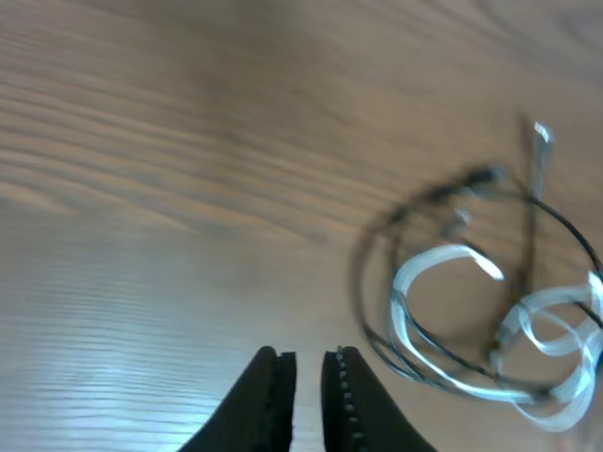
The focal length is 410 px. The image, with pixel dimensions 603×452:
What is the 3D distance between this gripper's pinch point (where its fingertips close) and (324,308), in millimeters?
228

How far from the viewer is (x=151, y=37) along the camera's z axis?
290mm

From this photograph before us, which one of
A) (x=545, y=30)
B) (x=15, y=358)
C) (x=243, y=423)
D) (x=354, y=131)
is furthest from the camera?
(x=545, y=30)

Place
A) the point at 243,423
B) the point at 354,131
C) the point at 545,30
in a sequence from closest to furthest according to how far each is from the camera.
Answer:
the point at 243,423
the point at 354,131
the point at 545,30

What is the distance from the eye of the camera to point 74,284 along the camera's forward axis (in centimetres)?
27.3

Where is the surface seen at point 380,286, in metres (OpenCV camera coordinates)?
(0.064, 0.050, 0.334)

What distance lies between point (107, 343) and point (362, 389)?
255mm

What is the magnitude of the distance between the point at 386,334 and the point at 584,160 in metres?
0.271

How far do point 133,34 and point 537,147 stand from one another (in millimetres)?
359

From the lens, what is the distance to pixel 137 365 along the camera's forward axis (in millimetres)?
282

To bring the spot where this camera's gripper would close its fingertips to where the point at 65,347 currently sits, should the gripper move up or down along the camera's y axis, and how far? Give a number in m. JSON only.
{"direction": "down", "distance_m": 0.046}

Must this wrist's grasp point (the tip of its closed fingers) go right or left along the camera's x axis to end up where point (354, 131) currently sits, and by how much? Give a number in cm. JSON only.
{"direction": "right", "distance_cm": 4.2}

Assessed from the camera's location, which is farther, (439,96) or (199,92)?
(439,96)

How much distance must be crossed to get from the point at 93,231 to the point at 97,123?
73 millimetres

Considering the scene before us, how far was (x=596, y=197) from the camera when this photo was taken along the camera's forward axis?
1.315 ft

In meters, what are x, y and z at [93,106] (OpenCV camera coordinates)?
(-0.141, -0.081, 0.278)

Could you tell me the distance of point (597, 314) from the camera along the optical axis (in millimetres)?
398

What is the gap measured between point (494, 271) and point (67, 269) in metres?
0.343

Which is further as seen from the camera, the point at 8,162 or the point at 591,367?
the point at 591,367

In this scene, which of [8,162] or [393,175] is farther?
[393,175]

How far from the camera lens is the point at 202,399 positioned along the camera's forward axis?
11.56 inches

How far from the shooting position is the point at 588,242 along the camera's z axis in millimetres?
396

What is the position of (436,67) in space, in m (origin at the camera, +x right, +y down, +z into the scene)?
(0.118, -0.139, 0.353)

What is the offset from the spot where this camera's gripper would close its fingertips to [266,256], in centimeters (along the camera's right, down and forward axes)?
(-2.7, -1.1, 21.3)

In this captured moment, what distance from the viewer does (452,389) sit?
0.350 m

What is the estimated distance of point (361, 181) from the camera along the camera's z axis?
0.331 m

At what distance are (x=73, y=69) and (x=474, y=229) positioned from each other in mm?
336
